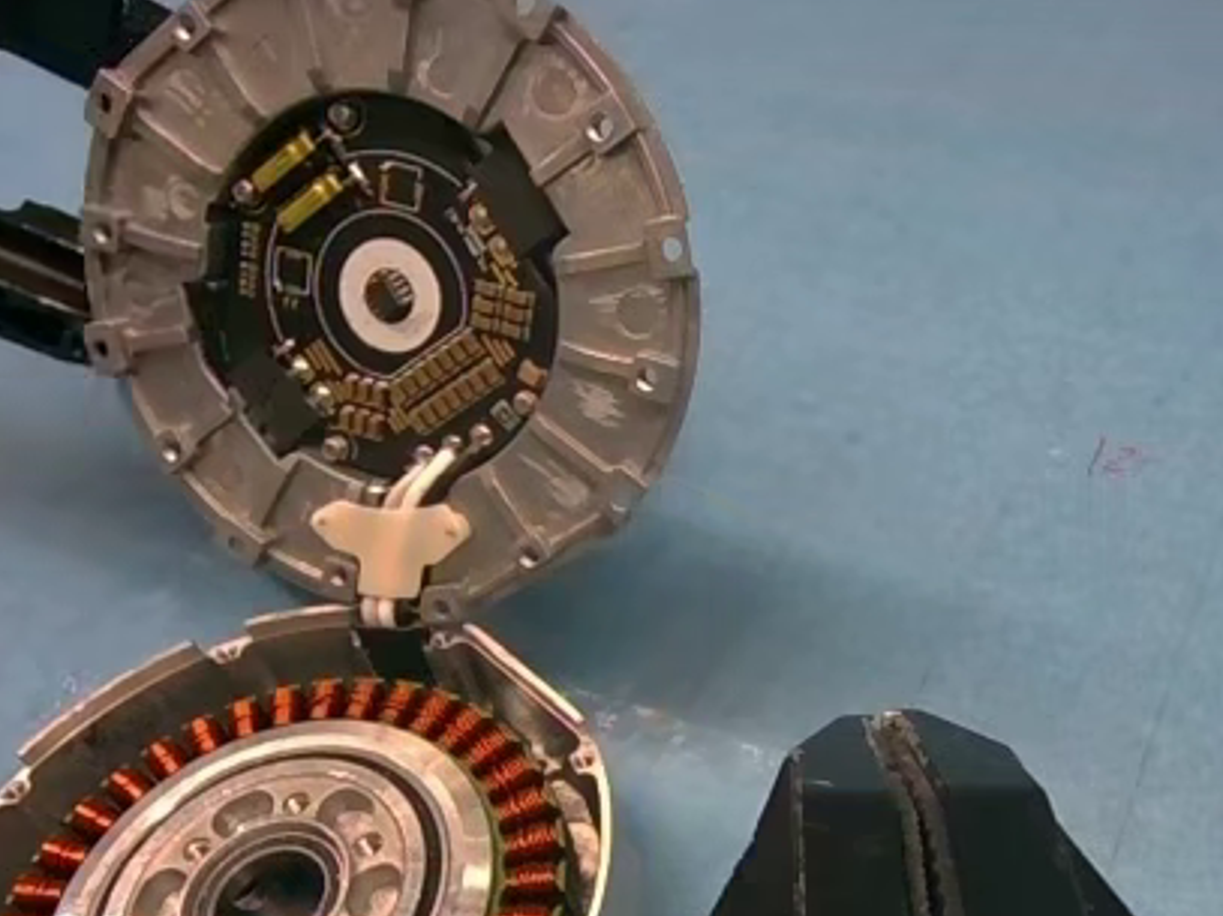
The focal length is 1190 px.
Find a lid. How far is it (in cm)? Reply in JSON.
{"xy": [386, 220], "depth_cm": 16.8}
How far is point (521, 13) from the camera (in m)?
0.151
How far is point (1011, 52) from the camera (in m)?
0.332
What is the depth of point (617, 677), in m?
0.207
